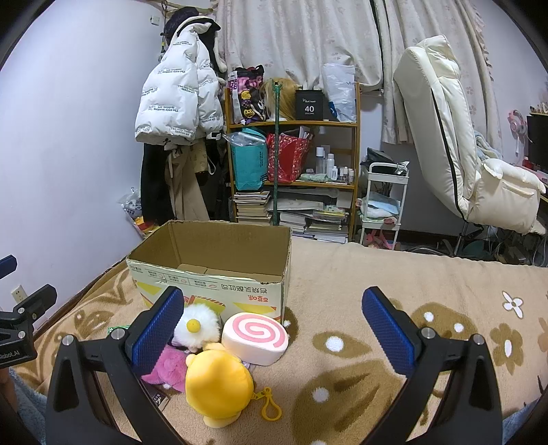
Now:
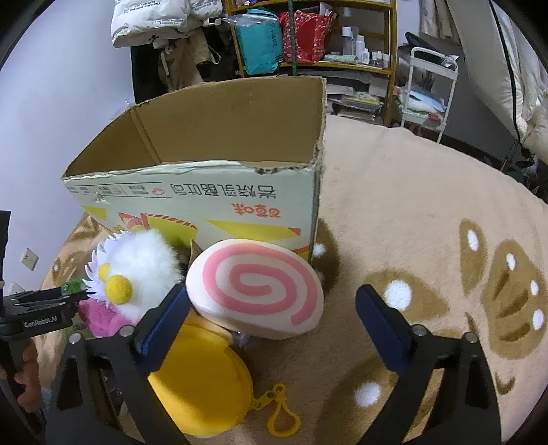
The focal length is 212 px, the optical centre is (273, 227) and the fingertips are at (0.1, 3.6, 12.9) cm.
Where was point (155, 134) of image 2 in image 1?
[182, 244]
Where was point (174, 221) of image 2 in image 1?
[213, 301]
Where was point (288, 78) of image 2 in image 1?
[272, 225]
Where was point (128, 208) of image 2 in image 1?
[184, 291]
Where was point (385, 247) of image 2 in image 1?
[326, 320]
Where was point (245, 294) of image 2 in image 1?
[252, 334]
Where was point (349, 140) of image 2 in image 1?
[310, 258]
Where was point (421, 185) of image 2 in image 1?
[356, 282]
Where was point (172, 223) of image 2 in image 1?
[212, 302]
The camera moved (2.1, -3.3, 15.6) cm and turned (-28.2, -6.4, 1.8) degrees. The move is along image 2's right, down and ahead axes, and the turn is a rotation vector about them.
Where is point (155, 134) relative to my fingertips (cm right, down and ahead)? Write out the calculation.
In image 1: (182, 244)
Lens distortion: too large to triangulate
Depth ~ 24.4 cm
Right of the camera ~ -16.6 cm
Down from the camera ~ -13.0 cm
From the fingertips = (right, down, depth) - fingertips = (-16.6, -13.0, 24.4) - (0.1, 3.6, 12.9) = (-16.7, -16.6, 11.5) cm
Would closing now pinch that exact spot? no
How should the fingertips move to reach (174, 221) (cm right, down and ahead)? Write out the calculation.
In image 1: (213, 301)
Lens distortion: small
Corrected for the turn = (213, 301) rotated by (28.2, 6.4, -1.8) degrees = (241, 194)
Disparity in x = 241 - 174 = 67 px
Pixels from centre = 241 - 273 = -32 px
Depth = (focal length * move right - pixels from centre * move ahead) / disparity = (212 * 2.1 - (-32) * 15.6) / 67 = (445.2 - (-499.2)) / 67 = 944.4 / 67 = 14.1 cm
Right of the camera ~ -7.1 cm
Down from the camera ~ -0.4 cm
From the fingertips = (right, down, depth) - fingertips = (-7.1, -0.4, 14.1) - (0.1, 3.6, 12.9) = (-7.2, -4.0, 1.2) cm
Would closing now pinch that exact spot? no
